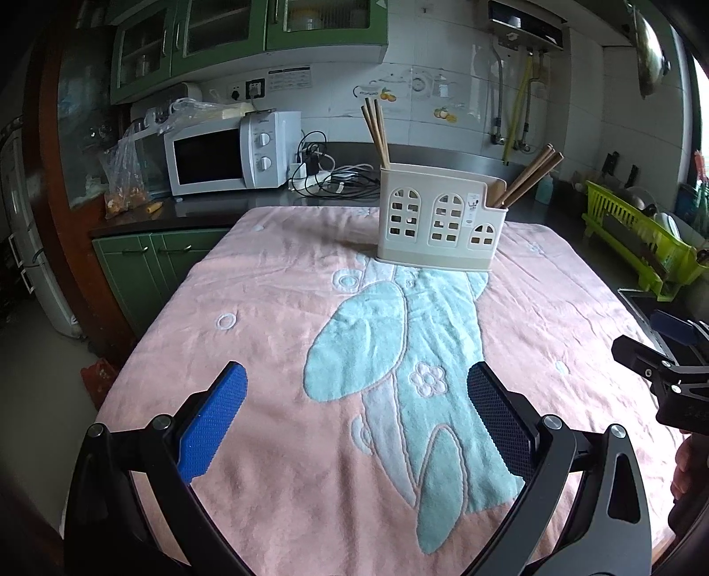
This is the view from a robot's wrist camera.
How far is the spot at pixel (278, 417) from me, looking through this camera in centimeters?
21 centimetres, roughly.
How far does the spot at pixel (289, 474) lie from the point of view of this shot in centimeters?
17 centimetres from the camera.
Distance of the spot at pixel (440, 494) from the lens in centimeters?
I'd estimate 15 centimetres.
